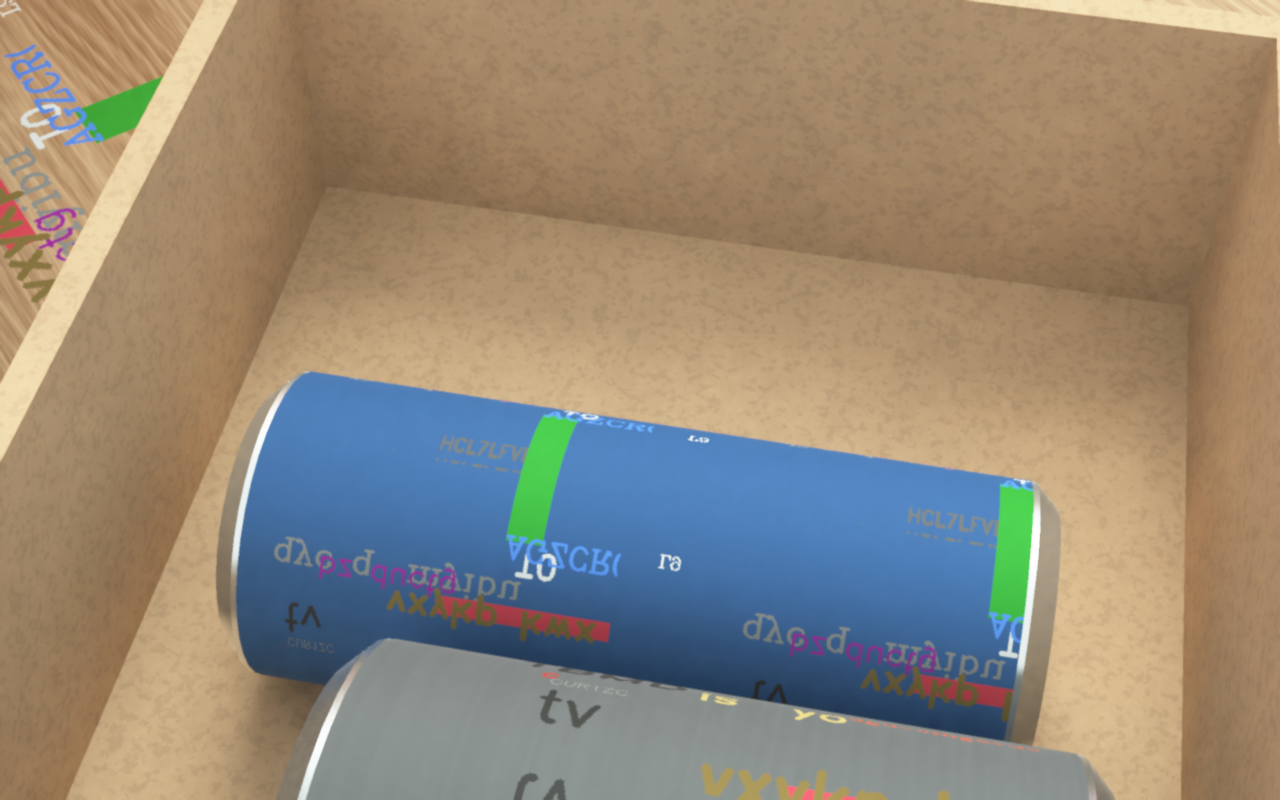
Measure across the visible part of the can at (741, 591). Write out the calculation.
True size: about 13.3 cm
Edges: (222, 513), (1051, 639)
Size in pixels = sqrt((1051 - 222)^2 + (639 - 513)^2) = 839 px
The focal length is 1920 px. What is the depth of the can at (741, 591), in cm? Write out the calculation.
Depth = focal length * true size / size in pixels = 1920 * 13.3 / 839 = 30.4 cm
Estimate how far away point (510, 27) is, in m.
0.380
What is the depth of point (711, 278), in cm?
40.8
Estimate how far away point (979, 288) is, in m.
0.406
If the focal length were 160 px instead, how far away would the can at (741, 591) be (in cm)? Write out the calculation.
Depth = focal length * true size / size in pixels = 160 * 13.3 / 839 = 2.5 cm
